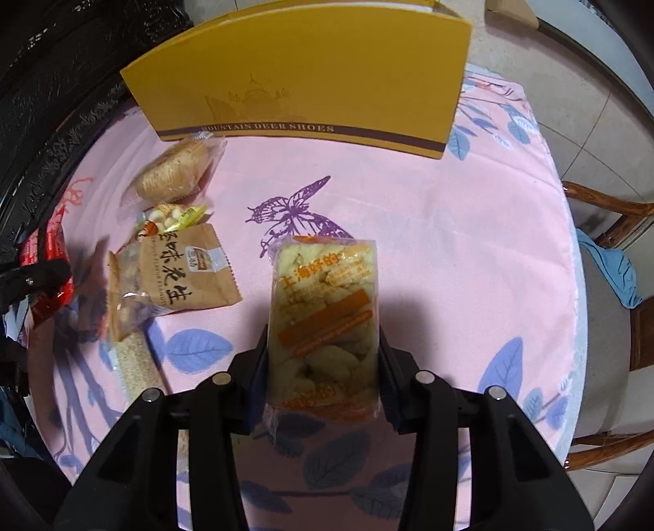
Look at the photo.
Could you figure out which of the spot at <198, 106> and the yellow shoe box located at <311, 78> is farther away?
The spot at <198, 106>
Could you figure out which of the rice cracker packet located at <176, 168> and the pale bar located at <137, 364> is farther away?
The rice cracker packet
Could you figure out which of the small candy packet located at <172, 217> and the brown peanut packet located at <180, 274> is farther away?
The small candy packet
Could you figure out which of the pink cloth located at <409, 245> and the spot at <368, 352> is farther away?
The pink cloth located at <409, 245>
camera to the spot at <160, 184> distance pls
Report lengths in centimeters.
~15.1 centimeters
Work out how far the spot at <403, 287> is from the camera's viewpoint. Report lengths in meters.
~0.138 meters
